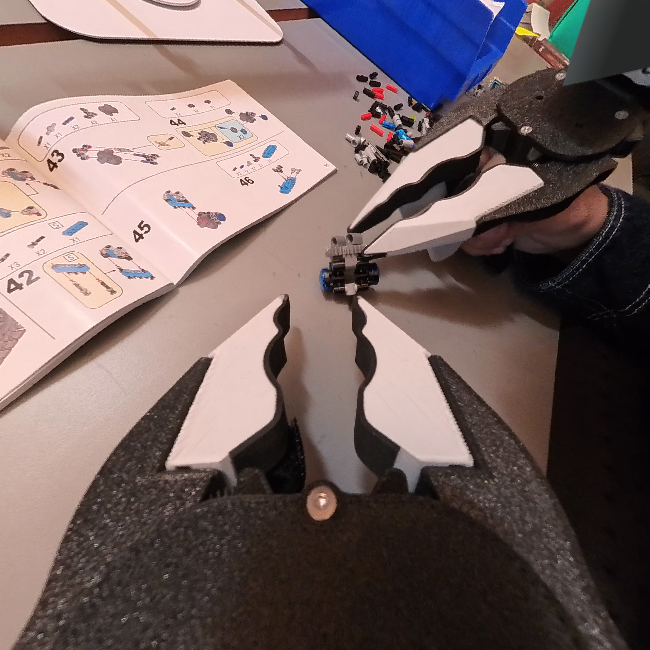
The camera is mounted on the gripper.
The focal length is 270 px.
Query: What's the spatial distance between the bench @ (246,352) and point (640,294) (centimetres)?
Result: Around 32.1cm.
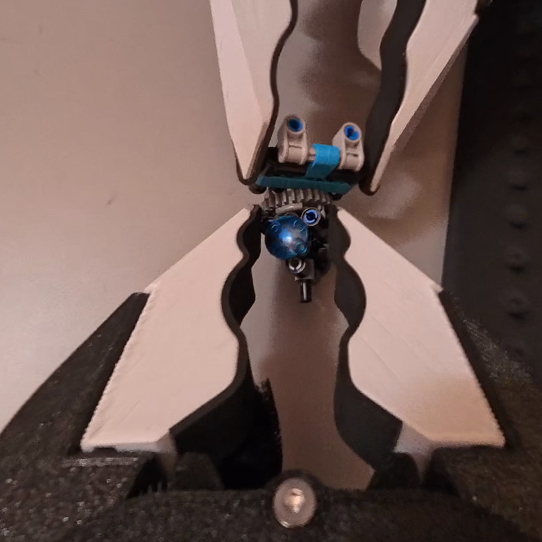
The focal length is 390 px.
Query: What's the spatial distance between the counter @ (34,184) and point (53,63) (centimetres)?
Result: Around 7.0cm.
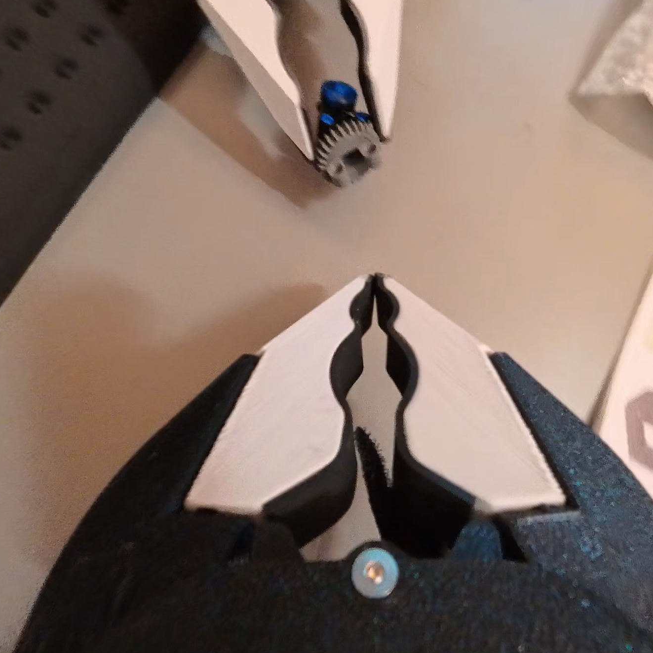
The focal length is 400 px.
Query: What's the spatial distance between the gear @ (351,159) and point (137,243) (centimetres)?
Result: Around 11.5cm.
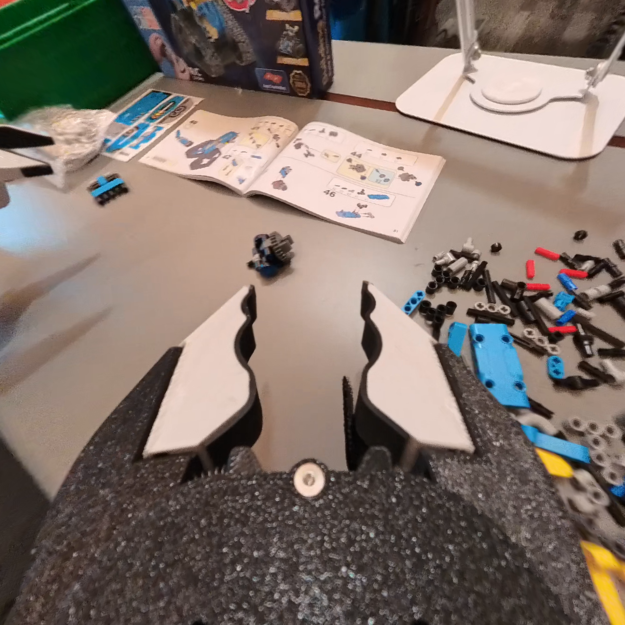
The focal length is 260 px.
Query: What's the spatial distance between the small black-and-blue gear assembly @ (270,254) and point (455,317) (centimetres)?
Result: Around 15.7cm.
